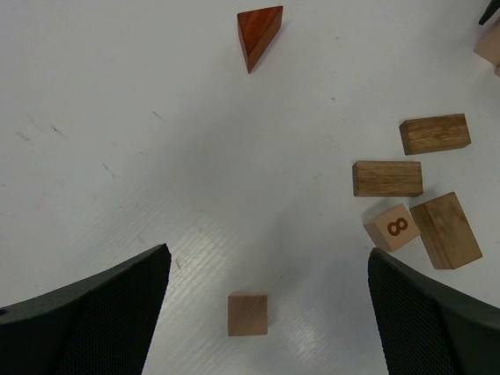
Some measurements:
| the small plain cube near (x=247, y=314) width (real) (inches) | 1.2 |
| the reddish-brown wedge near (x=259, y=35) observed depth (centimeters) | 29.7 |
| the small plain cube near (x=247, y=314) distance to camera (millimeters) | 263 |
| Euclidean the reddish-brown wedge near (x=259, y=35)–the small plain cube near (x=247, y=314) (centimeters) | 23.4 |
